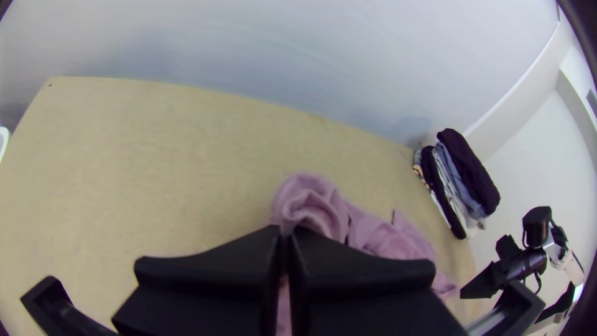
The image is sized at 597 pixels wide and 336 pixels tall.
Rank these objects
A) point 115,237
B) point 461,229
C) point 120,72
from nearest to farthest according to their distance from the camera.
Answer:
point 115,237 < point 120,72 < point 461,229

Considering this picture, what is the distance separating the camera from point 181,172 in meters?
0.248

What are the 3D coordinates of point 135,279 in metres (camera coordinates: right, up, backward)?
(-0.149, -0.107, -0.158)

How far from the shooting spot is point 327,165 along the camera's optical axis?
14.84 inches

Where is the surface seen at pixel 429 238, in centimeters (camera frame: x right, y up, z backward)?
(35.5, -16.0, -41.7)

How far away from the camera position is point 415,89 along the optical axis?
1.741 feet

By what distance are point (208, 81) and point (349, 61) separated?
12.68 inches

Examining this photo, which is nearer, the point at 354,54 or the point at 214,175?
the point at 214,175

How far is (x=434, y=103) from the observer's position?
59.0 cm

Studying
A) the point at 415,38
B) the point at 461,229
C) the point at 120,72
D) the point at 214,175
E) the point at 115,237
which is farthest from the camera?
the point at 461,229

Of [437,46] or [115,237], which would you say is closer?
[115,237]

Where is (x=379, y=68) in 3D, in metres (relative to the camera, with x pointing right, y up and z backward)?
(0.243, 0.261, -0.459)

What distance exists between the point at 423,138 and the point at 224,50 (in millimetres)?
814

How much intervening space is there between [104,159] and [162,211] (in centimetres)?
11.0

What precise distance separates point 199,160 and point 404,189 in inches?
18.05

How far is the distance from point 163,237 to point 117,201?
0.231 feet

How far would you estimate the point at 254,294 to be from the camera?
39 mm

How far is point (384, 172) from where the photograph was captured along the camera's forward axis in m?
0.459

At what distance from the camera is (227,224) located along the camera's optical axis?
9.44 inches

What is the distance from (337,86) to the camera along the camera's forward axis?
494mm

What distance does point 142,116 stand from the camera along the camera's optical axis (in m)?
0.260

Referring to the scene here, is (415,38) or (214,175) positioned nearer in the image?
(214,175)

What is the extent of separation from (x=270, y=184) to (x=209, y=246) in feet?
0.407
